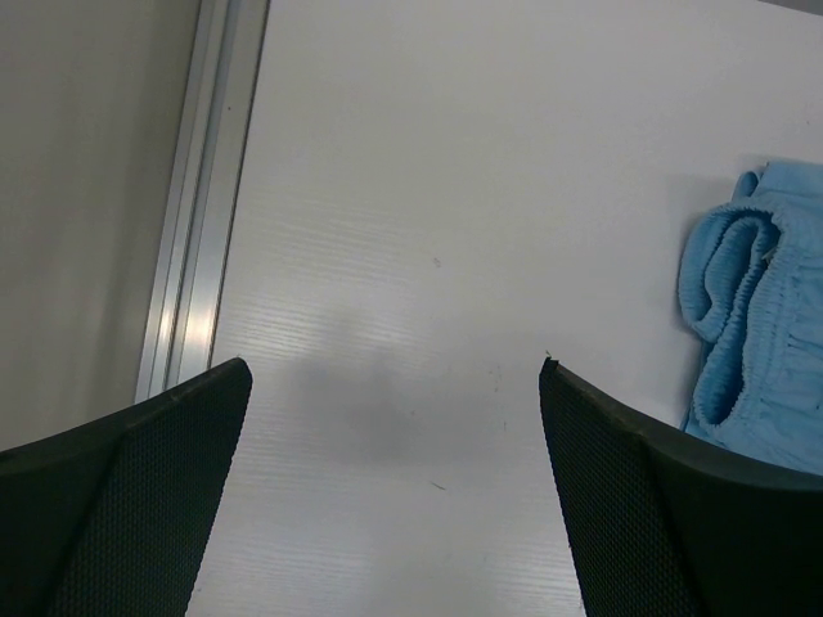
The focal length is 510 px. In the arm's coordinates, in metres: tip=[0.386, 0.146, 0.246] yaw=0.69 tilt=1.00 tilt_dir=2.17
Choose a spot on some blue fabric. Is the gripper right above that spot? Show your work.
Blue fabric: at (750, 292)
Where the gripper would land: (361, 371)
Error right in the picture ≈ 0.290 m
Error up in the picture ≈ 0.060 m
Picture right, in the arm's axes = (cos(yaw), sin(yaw)) = (cos(0.69), sin(0.69)) = (0.771, 0.637)
Picture up, in the arm's axes = (-sin(yaw), cos(yaw)) = (-0.637, 0.771)
Move = error right × picture right + error up × picture up = 0.290 × (0.771, 0.637) + 0.060 × (-0.637, 0.771) = (0.185, 0.231) m
New position = tip + move = (0.386, 0.146) + (0.185, 0.231) = (0.571, 0.377) m
Distance to move = √(0.185² + 0.231²) = 0.296 m
Lined up (within 0.02 m)? 0.296 ≥ 0.02, so no
